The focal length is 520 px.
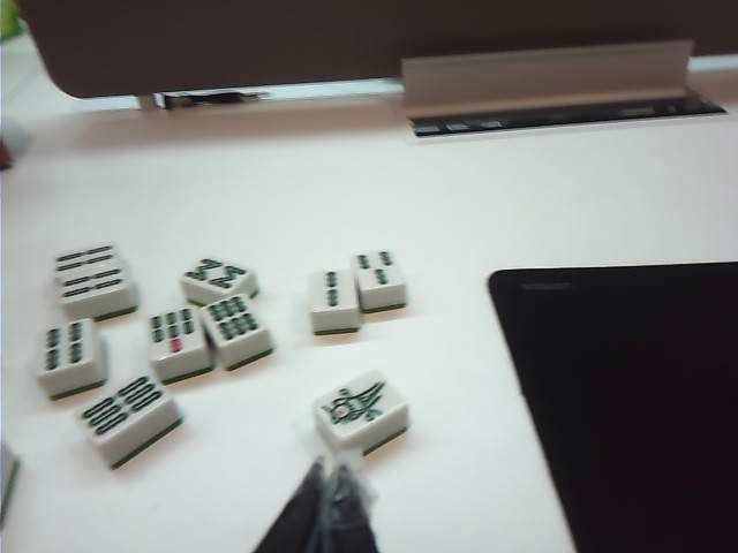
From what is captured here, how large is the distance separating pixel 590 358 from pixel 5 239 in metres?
0.490

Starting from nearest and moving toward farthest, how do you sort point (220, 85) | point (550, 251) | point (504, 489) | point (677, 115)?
point (504, 489) → point (550, 251) → point (677, 115) → point (220, 85)

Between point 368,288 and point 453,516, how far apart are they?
15.7cm

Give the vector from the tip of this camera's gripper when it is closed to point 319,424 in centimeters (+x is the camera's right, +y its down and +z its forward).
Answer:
(-2.3, 4.1, 18.8)

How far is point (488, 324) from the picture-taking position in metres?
0.358

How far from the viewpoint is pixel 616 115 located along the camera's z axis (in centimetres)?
62.7

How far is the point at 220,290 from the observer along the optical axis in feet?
1.190

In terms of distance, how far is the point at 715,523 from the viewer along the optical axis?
24.4 cm

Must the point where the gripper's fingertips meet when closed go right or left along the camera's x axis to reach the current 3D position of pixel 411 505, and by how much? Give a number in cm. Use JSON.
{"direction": "right", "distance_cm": 2.5}

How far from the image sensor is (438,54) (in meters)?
0.674

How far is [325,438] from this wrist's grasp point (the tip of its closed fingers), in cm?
19.7

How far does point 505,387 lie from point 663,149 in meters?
0.385

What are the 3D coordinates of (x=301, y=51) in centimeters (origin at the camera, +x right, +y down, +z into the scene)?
(-9.6, -28.1, 65.1)

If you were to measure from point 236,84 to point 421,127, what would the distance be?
0.805ft

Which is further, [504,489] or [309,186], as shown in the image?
[309,186]

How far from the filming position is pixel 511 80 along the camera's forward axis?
663 mm

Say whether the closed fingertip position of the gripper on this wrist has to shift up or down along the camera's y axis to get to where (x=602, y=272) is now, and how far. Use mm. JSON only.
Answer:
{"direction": "up", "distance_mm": 42}

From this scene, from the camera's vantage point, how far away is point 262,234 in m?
0.456

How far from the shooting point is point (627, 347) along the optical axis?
333mm

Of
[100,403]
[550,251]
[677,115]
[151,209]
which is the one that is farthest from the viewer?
[677,115]

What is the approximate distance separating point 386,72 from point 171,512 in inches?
22.86

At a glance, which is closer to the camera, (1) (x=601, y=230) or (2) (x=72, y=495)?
(2) (x=72, y=495)

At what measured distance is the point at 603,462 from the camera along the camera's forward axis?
27.2cm

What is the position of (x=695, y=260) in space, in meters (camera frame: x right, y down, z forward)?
(0.243, -0.013, 0.403)

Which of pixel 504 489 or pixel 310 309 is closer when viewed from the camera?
pixel 504 489

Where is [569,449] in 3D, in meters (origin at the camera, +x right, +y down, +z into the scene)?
(0.100, 0.091, 0.278)

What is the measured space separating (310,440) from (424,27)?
1.789 ft
